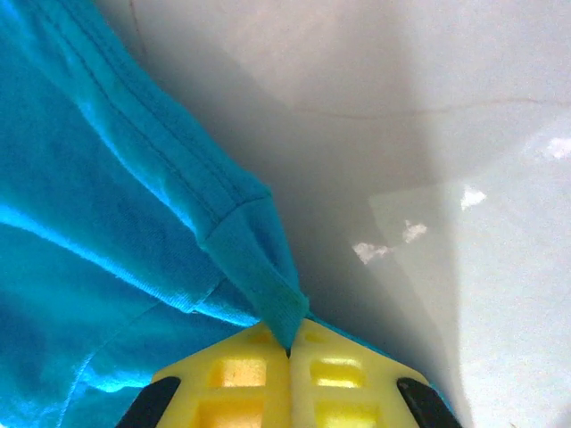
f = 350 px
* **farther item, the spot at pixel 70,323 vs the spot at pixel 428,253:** spot at pixel 70,323
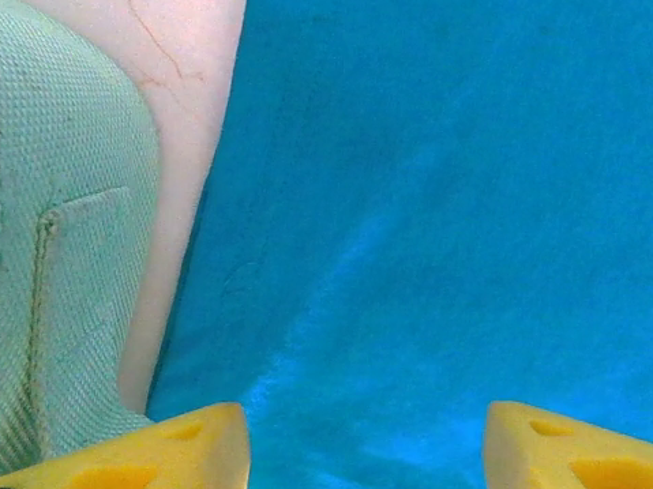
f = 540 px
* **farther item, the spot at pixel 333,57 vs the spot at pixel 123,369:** spot at pixel 123,369
